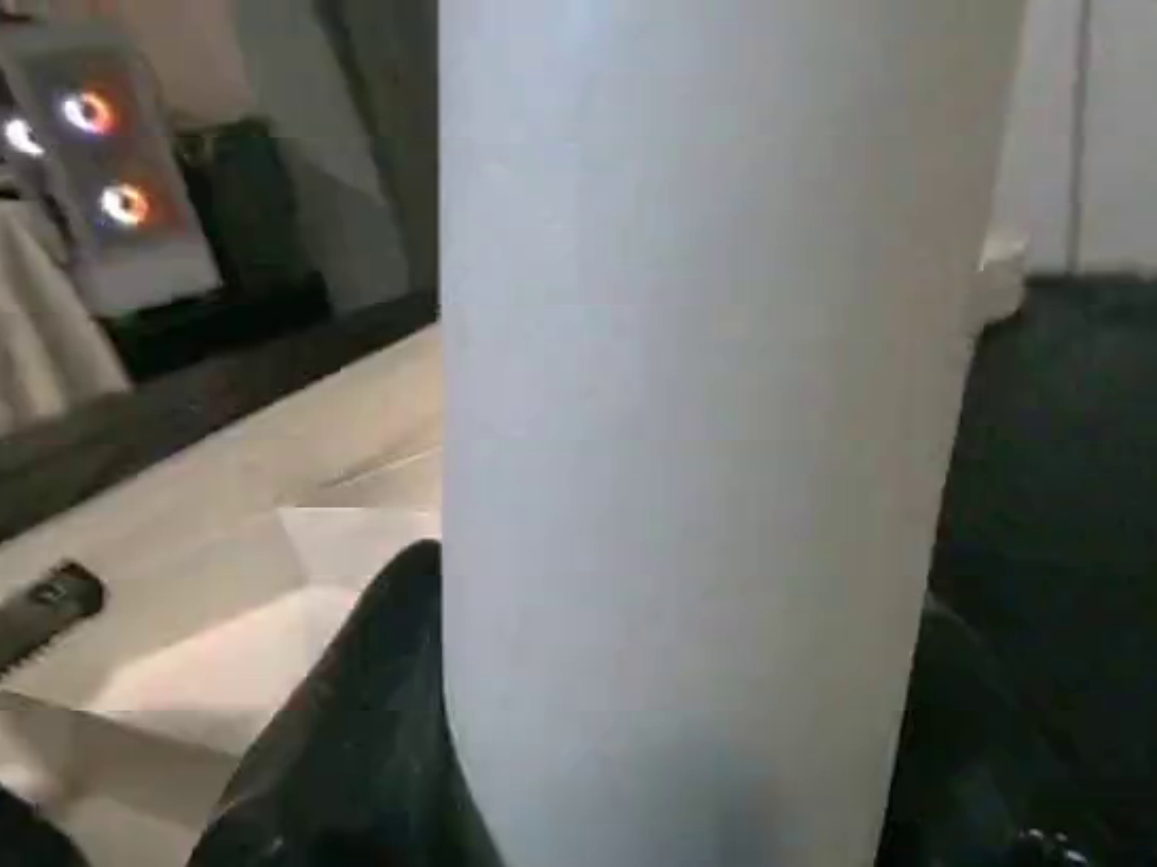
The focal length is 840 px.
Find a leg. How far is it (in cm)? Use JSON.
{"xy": [726, 487], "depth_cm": 5.4}
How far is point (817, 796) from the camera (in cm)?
6.5
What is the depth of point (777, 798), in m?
0.063
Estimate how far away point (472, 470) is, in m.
0.062
